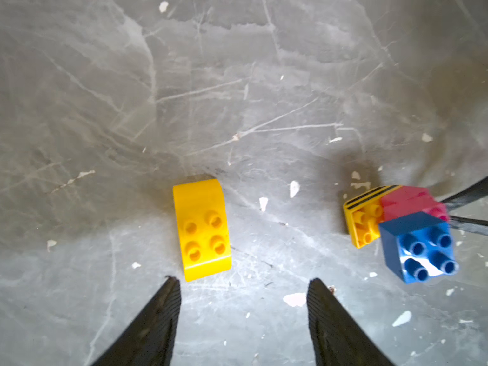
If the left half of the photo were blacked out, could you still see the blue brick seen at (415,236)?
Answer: yes
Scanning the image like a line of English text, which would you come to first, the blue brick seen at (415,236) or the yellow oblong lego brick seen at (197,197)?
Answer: the yellow oblong lego brick
